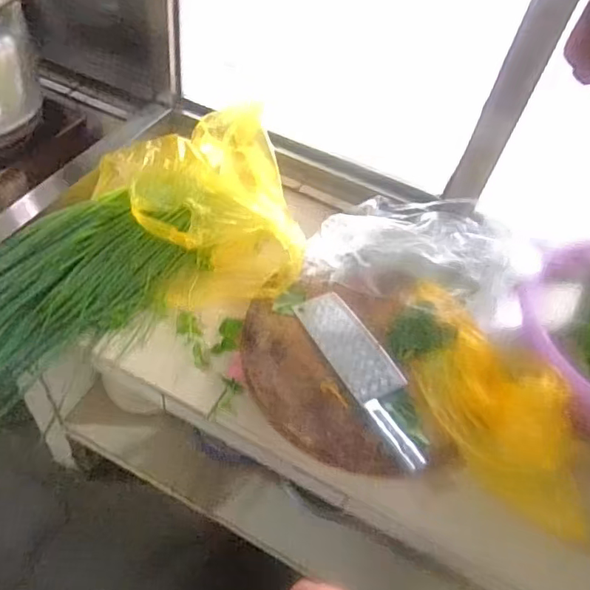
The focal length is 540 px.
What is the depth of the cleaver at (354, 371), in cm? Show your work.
Edges: (311, 297), (427, 463)
Actual size ~ 29.4 cm
Size in the image = sqrt((427 - 311)**2 + (463 - 297)**2) = 203 px
Distance = focal length * actual size / size in the image = 540 * 29.4 / 203 = 78.2 cm
